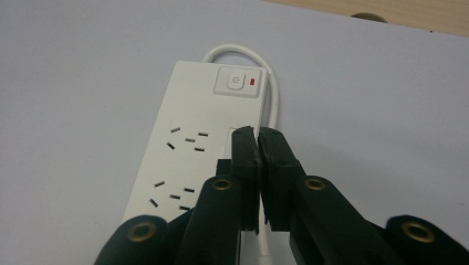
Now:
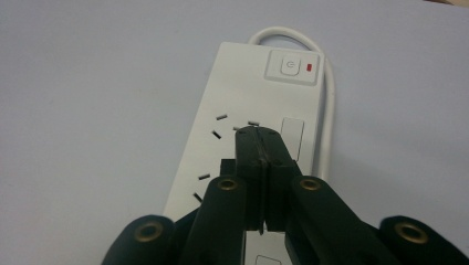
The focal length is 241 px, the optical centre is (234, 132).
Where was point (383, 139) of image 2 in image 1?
[320, 142]
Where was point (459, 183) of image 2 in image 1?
[381, 176]
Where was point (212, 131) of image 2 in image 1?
[167, 143]
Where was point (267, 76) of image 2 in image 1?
[215, 91]
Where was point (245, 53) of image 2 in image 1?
[197, 71]
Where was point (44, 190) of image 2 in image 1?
[14, 206]
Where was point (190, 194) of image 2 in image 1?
[147, 201]
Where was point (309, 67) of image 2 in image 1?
[252, 82]
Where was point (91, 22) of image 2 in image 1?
[58, 44]
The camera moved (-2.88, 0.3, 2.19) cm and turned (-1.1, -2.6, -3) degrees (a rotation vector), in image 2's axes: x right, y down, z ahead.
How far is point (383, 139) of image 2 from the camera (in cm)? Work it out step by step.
Same point in image 1: (320, 142)
Lens distortion: small
Without the rotation = (320, 142) rotated by (1.1, 2.6, 3) degrees = (332, 142)
Disparity in x = 332 - 383 = -51 px
Pixels from centre = 332 - 234 = 98 px
Depth = (focal length · move right - pixels from centre · move ahead) / disparity = (241 · (-2.88) - 98 · 2.19) / (-51) = (-694.08 - 214.62) / (-51) = -908.7 / (-51) = 17.8 cm
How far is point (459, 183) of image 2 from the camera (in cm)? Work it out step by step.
Same point in image 1: (381, 176)
Lens distortion: small
Without the rotation = (381, 176) rotated by (1.1, 2.6, 3) degrees = (393, 181)
Disparity in x = 393 - 459 = -66 px
Pixels from centre = 393 - 234 = 159 px
Depth = (focal length · move right - pixels from centre · move ahead) / disparity = (241 · (-2.88) - 159 · 2.19) / (-66) = (-694.08 - 348.21) / (-66) = -1042.29 / (-66) = 15.8 cm
